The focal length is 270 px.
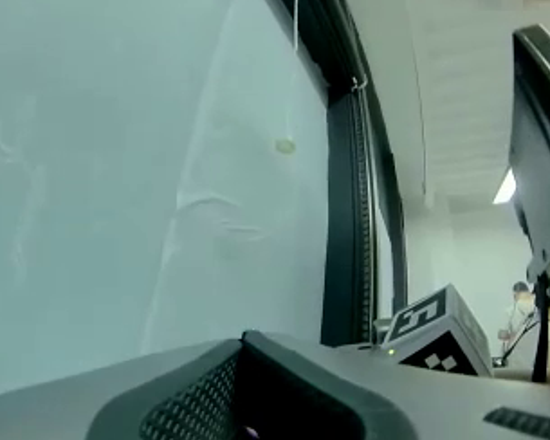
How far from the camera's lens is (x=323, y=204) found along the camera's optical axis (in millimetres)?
556

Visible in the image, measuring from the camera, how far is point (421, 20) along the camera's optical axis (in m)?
1.332

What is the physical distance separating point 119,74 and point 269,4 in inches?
16.11

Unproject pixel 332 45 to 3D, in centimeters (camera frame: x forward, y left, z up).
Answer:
(57.9, -14.6, 41.2)

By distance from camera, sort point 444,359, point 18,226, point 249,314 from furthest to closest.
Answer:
point 249,314, point 444,359, point 18,226

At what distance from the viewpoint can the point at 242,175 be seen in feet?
0.973

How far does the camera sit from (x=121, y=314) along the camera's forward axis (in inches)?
6.04

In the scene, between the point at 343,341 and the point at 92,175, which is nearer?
the point at 92,175

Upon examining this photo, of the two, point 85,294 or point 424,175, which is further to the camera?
point 424,175

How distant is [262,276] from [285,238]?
3.23 inches

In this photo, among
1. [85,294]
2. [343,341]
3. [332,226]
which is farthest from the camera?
[332,226]

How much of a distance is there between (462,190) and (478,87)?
4.736 feet

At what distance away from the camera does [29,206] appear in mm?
109

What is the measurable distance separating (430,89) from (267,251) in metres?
2.098

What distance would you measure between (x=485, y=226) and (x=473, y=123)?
1.410 meters

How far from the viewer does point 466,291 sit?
8.622 feet

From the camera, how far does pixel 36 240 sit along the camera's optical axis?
11.1 centimetres

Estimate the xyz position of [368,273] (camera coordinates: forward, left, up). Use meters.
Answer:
(0.502, -0.176, -0.100)

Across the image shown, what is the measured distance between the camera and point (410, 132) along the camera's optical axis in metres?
2.133

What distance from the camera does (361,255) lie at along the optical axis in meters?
0.517

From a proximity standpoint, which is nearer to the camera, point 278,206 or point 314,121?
point 278,206

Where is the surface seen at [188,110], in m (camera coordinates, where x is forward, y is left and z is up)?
(0.226, 0.077, 0.099)

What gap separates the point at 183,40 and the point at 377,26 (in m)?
1.627
